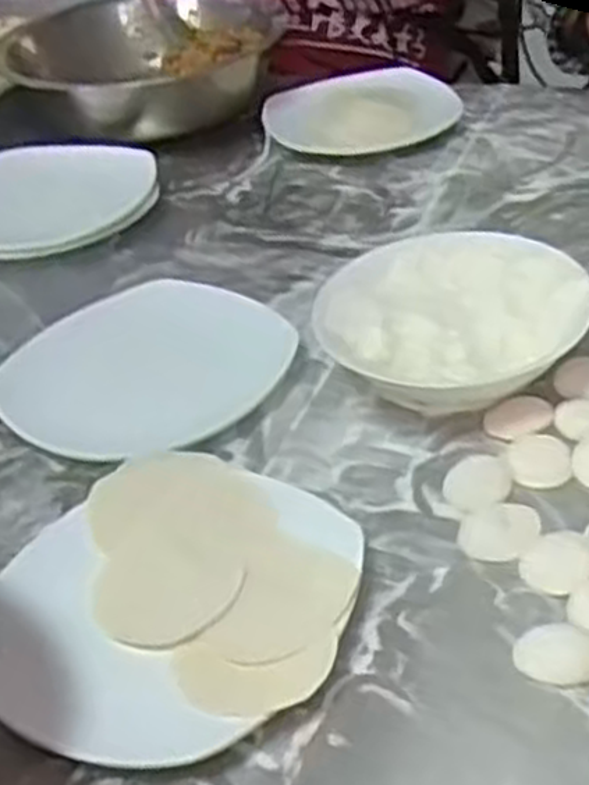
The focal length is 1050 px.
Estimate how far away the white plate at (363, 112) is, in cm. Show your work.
Edges: (264, 130), (460, 98)
Actual size ≈ 19.5 cm
Size in the image = √((460 - 264)² + (130 - 98)²) = 199 px
Depth = focal length · actual size / size in the image = 1050 · 19.5 / 199 = 102.9 cm
